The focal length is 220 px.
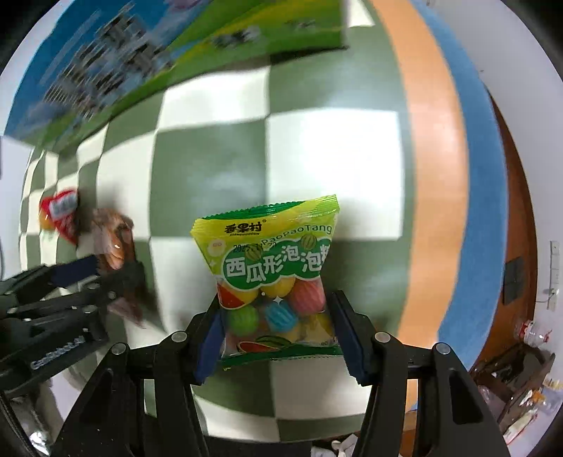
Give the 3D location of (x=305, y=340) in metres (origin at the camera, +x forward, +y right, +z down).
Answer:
(0.096, 0.013, 0.049)

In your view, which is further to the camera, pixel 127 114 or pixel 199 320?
pixel 127 114

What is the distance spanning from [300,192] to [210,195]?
50mm

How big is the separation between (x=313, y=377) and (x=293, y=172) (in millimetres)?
130

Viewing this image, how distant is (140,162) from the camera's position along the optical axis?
124 mm

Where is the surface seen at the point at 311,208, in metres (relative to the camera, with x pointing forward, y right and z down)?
(0.088, 0.013, -0.012)

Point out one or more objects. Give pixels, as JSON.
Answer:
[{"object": "brown packet", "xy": [112, 242]}]

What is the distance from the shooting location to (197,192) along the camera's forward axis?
0.385 ft

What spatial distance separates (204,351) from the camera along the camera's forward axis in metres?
0.070

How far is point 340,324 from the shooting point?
89 mm

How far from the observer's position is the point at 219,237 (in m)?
0.089

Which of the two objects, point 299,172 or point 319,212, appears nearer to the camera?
point 319,212

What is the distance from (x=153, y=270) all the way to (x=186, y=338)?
77 millimetres

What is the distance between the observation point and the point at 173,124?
4.67 inches

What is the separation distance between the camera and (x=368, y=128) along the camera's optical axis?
0.101 metres

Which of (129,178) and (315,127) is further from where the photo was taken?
(129,178)

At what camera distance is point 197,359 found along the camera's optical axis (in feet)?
0.208

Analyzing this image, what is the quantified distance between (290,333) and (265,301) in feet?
0.065
